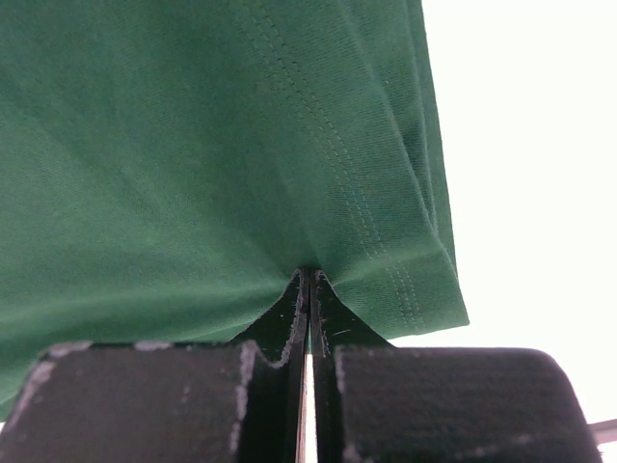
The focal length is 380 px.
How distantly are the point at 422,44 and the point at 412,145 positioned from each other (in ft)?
0.10

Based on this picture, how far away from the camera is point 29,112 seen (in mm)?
105

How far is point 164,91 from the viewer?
0.10m

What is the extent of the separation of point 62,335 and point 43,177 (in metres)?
0.08

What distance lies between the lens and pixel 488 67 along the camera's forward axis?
0.12 m

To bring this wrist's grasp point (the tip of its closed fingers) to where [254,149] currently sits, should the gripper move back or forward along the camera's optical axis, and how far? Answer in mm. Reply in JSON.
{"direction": "back", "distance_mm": 32}

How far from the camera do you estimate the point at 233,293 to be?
0.15 metres

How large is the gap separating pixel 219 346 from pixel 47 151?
0.11 metres

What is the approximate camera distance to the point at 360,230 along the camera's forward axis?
130mm

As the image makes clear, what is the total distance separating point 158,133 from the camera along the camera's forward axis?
112 mm

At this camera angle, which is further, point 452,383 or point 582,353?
point 582,353

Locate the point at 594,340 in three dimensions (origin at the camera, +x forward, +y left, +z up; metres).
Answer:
(0.208, -0.155, -0.059)

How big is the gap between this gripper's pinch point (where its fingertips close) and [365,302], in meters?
0.02

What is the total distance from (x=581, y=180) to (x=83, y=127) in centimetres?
17.6

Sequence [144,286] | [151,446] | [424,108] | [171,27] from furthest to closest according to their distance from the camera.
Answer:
[144,286]
[424,108]
[171,27]
[151,446]

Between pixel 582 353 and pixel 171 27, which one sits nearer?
pixel 171 27

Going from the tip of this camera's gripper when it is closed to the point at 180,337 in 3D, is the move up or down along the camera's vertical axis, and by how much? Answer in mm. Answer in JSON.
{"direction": "down", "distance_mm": 30}

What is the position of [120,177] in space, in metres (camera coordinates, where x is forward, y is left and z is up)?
(0.119, 0.062, 0.018)

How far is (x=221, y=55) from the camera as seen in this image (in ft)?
0.32

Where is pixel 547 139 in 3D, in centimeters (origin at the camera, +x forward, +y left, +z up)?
(13.3, -8.2, 3.4)

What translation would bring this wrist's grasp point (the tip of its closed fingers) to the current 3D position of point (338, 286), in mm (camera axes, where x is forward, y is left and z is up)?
(-1, -10, -4)

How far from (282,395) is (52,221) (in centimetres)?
11.6

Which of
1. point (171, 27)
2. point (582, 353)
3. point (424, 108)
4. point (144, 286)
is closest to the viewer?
point (171, 27)

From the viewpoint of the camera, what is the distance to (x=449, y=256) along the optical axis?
14.5 cm

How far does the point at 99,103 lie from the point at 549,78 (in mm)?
140

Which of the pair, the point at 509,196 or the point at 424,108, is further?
the point at 509,196

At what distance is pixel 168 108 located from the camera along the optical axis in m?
0.11
